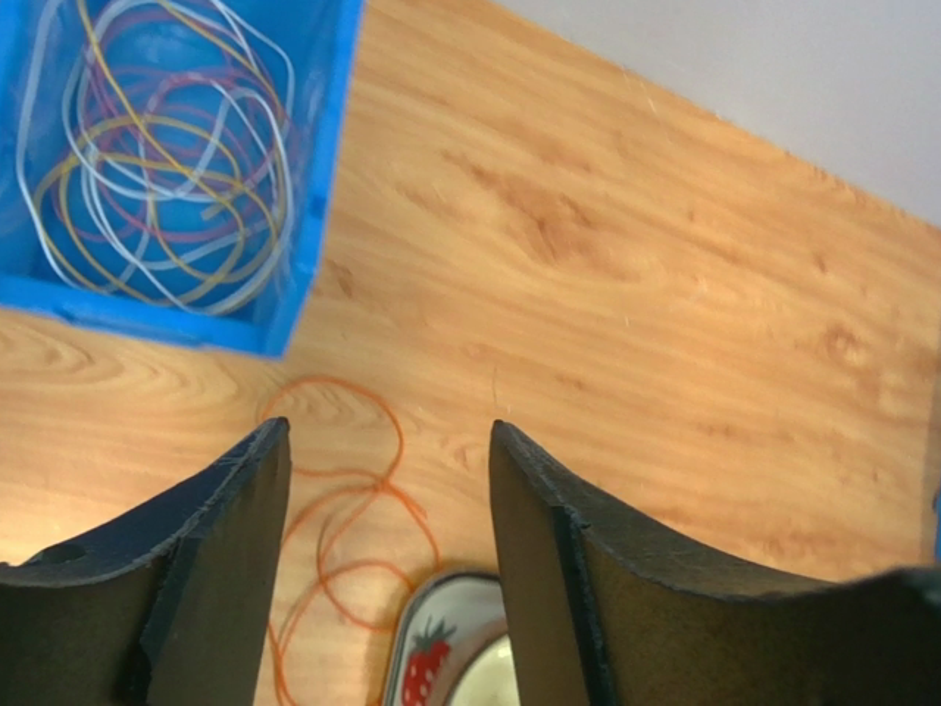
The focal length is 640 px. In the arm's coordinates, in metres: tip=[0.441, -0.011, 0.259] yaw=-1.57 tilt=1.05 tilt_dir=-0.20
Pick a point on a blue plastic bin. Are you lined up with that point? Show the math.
Blue plastic bin: pixel (12, 280)
Spot straight below the gripper: (254, 442)
Offset right in the image ≈ -0.124 m
Offset up in the image ≈ 0.073 m
Image right, in the arm's axes = (cos(yaw), sin(yaw)) = (cos(-1.57), sin(-1.57)) = (0.001, -1.000)
Image up, in the arm's axes = (-sin(yaw), cos(yaw)) = (1.000, 0.001)
Move = offset right * image right + offset up * image up = -0.124 * (0.001, -1.000) + 0.073 * (1.000, 0.001) = (0.073, 0.124) m
New position = tip + move = (0.441, -0.011) + (0.073, 0.124) = (0.514, 0.113) m
Length of the move = sqrt(0.073^2 + 0.124^2) = 0.144 m
Lined up (within 0.02 m)? 0.144 >= 0.02, so no
